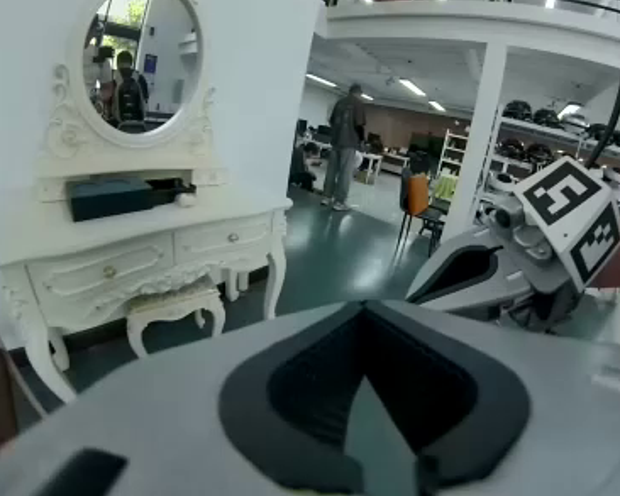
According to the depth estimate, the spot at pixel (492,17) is 5 feet from the camera.
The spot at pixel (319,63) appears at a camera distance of 13 feet.
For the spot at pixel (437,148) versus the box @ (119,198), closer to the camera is the box @ (119,198).
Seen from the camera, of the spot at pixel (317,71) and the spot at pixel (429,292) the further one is the spot at pixel (317,71).
